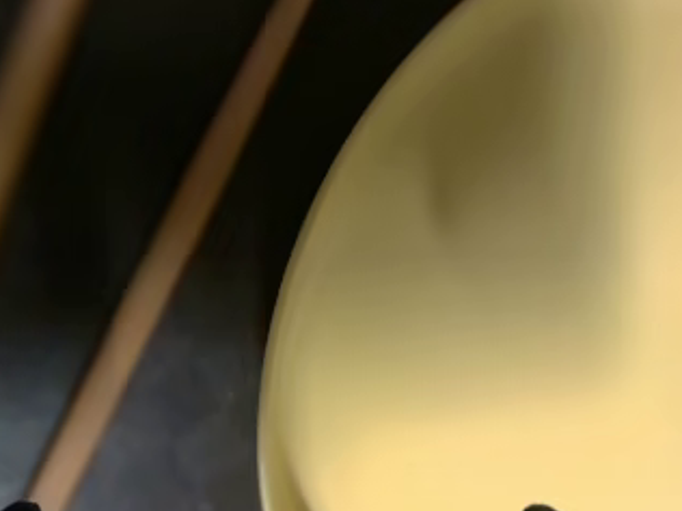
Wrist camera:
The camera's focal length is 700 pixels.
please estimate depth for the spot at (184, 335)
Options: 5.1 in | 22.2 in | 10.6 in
5.1 in

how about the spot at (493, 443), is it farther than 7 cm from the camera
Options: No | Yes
Yes

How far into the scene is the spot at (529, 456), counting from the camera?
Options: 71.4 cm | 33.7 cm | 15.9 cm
15.9 cm

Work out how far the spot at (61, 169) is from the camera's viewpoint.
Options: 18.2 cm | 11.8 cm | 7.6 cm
11.8 cm

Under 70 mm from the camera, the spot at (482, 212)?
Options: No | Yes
No

